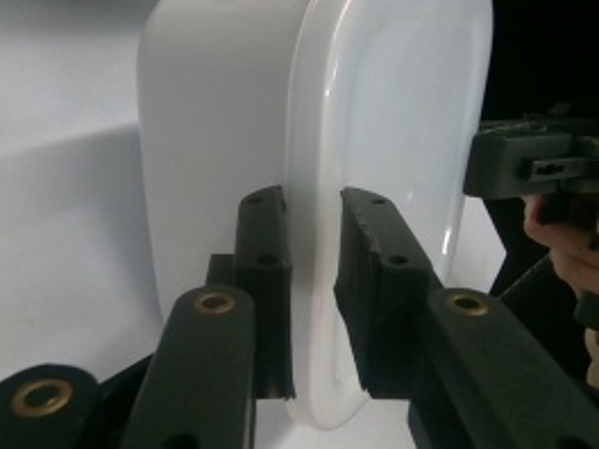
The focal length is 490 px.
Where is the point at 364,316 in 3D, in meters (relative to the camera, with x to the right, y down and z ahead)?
(0.011, 0.016, 0.085)

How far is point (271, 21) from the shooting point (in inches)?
4.55

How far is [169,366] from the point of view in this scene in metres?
0.06

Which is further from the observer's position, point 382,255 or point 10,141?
point 10,141

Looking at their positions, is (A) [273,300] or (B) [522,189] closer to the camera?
(A) [273,300]

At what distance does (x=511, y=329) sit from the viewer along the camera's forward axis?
0.07 metres

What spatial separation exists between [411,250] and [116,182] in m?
0.12

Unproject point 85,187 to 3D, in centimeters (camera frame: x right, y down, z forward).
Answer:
(-7.0, -1.2, 15.6)

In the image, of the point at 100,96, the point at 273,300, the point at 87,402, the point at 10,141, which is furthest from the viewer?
the point at 100,96

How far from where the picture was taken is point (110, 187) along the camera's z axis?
6.45 inches

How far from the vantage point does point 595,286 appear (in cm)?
24.7

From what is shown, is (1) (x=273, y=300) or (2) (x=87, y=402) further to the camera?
(1) (x=273, y=300)

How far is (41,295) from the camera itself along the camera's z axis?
13.4 cm

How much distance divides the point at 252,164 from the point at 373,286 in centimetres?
5.4

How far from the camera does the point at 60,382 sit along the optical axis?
5.9 centimetres

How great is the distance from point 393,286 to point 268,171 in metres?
0.05

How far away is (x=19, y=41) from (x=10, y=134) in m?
0.03

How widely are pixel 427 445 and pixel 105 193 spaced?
12.9cm

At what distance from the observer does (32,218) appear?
0.455 feet

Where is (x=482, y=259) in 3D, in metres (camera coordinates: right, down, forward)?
(0.165, 0.032, 0.451)

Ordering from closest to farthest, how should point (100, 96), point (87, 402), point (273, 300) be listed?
point (87, 402), point (273, 300), point (100, 96)

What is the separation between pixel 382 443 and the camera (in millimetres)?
242

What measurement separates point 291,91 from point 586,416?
82 millimetres
